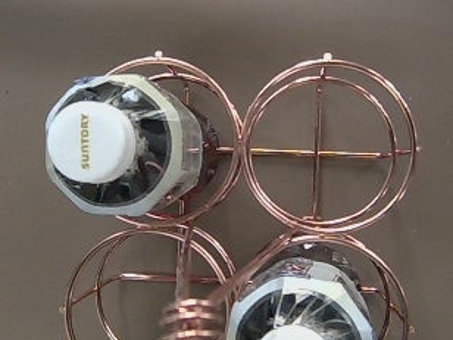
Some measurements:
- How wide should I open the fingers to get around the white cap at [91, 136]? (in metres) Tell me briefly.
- Side to side, the width of the white cap at [91, 136] is about 0.033 meters.
